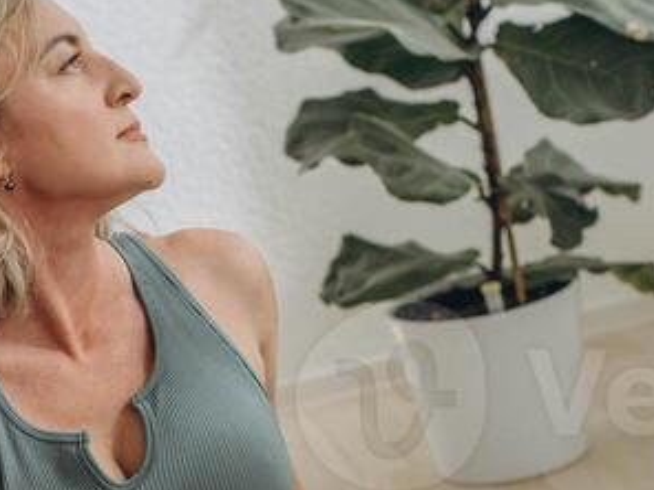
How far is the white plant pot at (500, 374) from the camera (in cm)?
305.3
